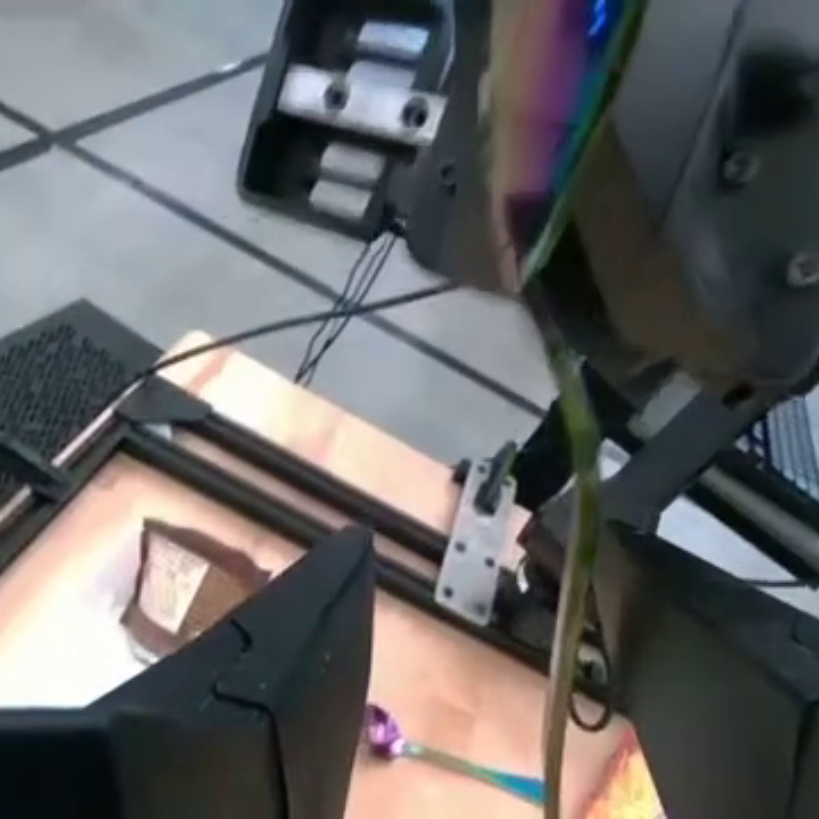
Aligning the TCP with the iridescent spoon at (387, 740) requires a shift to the left.
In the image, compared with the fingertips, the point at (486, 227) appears higher.
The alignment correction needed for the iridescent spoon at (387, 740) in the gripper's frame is 27 millimeters to the left and 324 millimeters down.
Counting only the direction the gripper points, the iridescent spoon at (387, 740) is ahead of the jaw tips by 300 millimeters.
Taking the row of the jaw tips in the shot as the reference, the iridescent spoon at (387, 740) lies below it.
